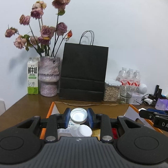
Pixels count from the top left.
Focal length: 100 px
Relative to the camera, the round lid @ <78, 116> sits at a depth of 0.139 m.
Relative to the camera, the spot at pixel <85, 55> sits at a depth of 0.535 m.
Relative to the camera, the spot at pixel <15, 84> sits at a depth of 0.651 m.
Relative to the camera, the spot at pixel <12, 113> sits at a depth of 0.324 m.
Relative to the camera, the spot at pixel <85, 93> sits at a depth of 0.571 m.
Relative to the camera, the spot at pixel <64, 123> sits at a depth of 0.094 m.
